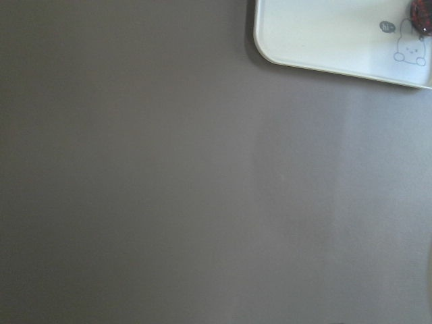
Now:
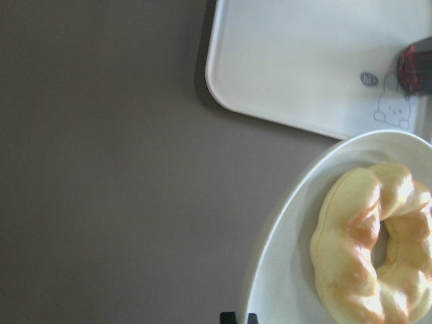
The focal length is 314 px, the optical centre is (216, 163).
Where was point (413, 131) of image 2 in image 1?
[428, 68]
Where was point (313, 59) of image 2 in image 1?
[338, 13]
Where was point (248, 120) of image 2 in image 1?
[291, 71]
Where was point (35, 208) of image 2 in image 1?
[139, 155]
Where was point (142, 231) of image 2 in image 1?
[219, 168]
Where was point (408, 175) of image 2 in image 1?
out of view
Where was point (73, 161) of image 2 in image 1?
[162, 117]
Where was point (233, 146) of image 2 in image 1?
[282, 93]
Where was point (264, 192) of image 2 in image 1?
[310, 130]
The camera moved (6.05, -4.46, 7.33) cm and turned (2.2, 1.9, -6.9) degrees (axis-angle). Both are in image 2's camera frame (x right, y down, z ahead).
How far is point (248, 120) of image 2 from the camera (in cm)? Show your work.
Match in image 1: (291, 71)
Lens distortion: small
With the camera's turn undone = (291, 71) rotated by (-2.2, -1.9, 6.9) degrees = (289, 93)
Disparity in x = 289 - 248 = 41 px
Pixels from centre = 289 - 216 = 73 px
Depth = (focal length * move right - pixels from centre * move ahead) / disparity = (314 * 6.05 - 73 * 7.33) / 41 = (1899.7 - 535.09) / 41 = 1364.61 / 41 = 33.3 cm
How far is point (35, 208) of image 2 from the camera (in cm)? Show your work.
Match in image 1: (139, 155)
Lens distortion: small
With the camera's turn undone = (139, 155) rotated by (-2.2, -1.9, 6.9) degrees = (129, 157)
Disparity in x = 129 - 35 = 94 px
Pixels from centre = 129 - 216 = -87 px
Depth = (focal length * move right - pixels from centre * move ahead) / disparity = (314 * 6.05 - (-87) * 7.33) / 94 = (1899.7 - (-637.71)) / 94 = 2537.41 / 94 = 27.0 cm
